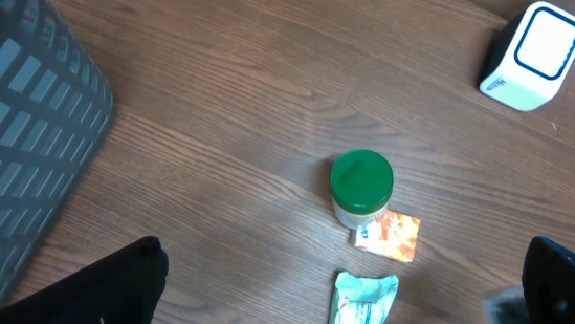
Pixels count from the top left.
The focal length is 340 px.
1. In camera-relative terms, what left/right, up/down and forward/back movement carries the orange packet at 385,238 to the position of the green-lidded jar at 362,173? [mm]
32 millimeters to the left, 83 millimeters up, 49 millimeters back
2. Compared with the teal wrapper, is the gripper farther left? Return a boolean.
true
3. Up or down: where is the orange packet in the image relative to the teal wrapper?
up
